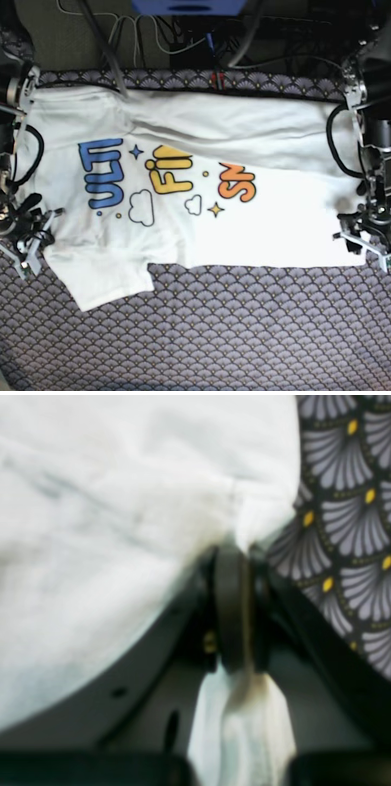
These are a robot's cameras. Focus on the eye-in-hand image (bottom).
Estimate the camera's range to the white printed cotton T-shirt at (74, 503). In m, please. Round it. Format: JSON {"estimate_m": 0.11}
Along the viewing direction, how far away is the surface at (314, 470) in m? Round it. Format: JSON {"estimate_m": 0.11}
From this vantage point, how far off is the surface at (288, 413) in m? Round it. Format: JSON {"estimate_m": 0.11}
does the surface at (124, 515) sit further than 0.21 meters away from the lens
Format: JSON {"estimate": false}
